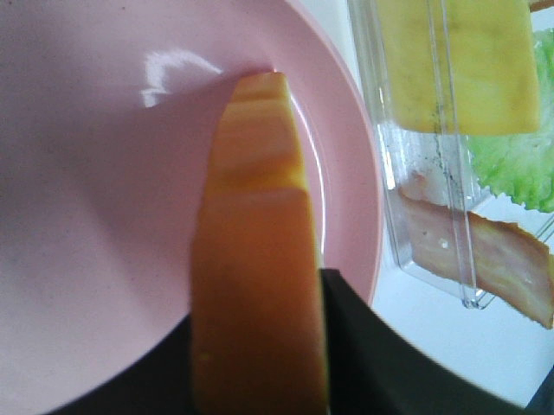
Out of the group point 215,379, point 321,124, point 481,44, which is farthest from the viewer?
point 321,124

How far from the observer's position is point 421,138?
19.9 centimetres

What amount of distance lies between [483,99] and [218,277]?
14.2cm

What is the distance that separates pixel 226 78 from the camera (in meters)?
0.17

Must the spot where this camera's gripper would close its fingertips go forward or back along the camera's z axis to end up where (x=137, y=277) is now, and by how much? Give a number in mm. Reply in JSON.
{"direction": "forward", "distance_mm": 38}

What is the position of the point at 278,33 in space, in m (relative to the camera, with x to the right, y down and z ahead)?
(0.001, -0.061, 0.169)

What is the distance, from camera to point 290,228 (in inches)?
2.72

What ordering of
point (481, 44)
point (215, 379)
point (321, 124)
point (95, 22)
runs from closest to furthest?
point (215, 379) < point (95, 22) < point (481, 44) < point (321, 124)

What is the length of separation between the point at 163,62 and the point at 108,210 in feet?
0.18

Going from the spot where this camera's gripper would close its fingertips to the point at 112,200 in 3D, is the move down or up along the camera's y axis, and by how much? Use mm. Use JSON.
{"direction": "up", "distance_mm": 28}

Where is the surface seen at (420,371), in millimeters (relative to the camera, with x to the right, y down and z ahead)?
(24, 30, 71)

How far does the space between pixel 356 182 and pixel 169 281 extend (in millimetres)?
94

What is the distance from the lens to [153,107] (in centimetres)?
15.4

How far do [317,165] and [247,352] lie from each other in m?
0.14

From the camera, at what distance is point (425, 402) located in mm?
61

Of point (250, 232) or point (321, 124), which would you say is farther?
point (321, 124)

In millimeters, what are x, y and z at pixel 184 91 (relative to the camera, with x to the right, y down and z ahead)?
(-34, -36, 159)

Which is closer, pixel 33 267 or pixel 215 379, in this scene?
pixel 215 379

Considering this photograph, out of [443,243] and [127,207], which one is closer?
[127,207]

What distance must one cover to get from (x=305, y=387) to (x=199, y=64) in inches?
5.02

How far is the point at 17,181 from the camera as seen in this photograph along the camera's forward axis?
133mm

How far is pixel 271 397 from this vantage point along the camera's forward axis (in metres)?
0.06

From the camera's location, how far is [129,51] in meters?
0.15

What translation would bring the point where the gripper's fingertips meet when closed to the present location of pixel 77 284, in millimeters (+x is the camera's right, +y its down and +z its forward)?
(-67, 1, 26)

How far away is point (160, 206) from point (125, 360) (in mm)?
59

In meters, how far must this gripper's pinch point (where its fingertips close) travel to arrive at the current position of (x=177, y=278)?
0.06

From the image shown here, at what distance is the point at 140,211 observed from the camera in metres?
0.16
